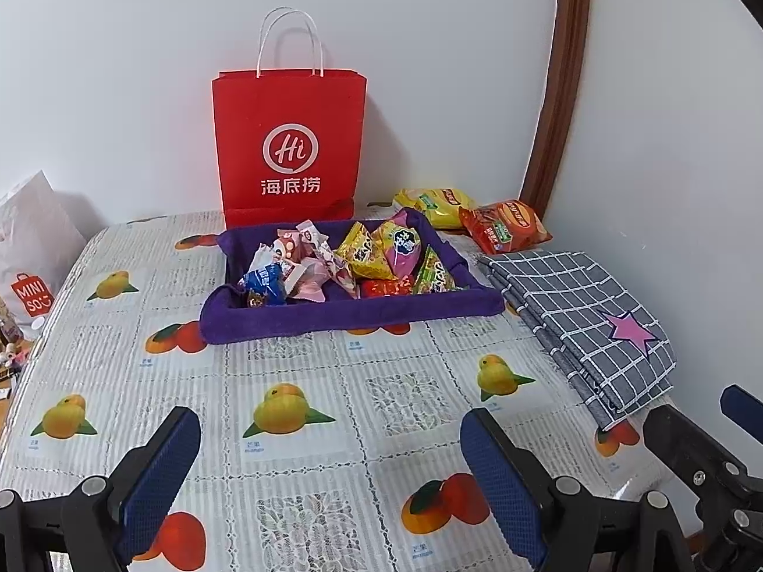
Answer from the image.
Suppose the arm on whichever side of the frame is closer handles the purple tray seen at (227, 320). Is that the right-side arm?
no

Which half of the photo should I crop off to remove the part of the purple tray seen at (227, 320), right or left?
left

